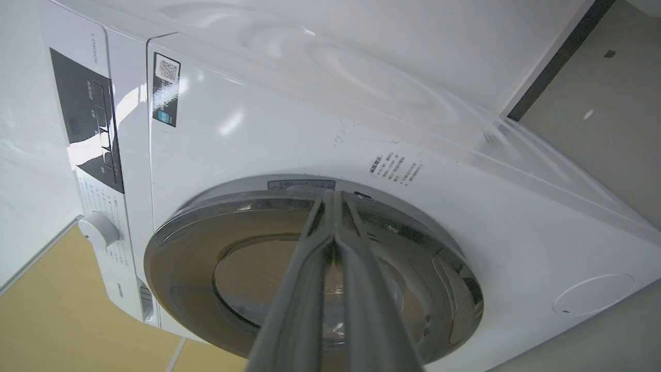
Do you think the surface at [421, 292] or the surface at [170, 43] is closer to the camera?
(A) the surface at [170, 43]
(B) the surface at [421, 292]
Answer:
(A)
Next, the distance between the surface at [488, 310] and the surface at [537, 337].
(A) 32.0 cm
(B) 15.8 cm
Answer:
(B)
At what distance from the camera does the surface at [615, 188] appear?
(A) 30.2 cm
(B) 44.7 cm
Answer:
(B)
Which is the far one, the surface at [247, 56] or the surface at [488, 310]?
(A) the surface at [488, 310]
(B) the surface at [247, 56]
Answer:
(A)
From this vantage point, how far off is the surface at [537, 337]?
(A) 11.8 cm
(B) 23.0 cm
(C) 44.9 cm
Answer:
(C)
